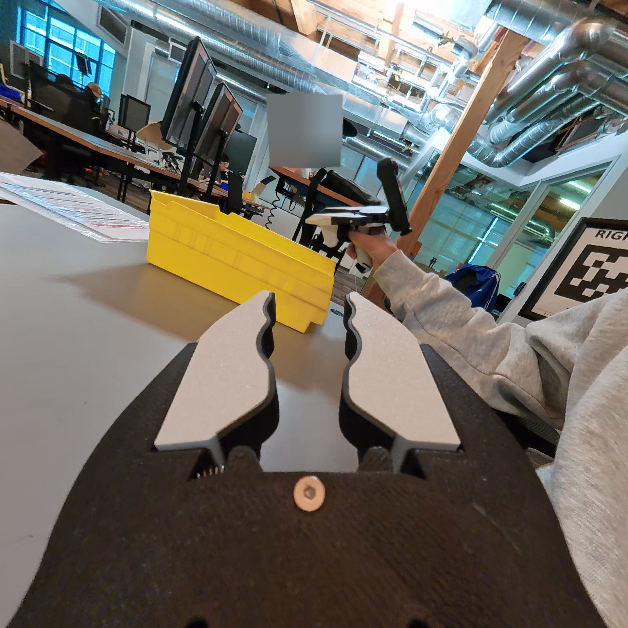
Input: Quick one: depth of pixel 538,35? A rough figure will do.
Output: About 6 feet.
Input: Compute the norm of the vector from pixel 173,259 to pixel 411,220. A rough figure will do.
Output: Around 9 feet, point to point.
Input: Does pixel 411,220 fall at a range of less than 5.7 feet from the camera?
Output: no
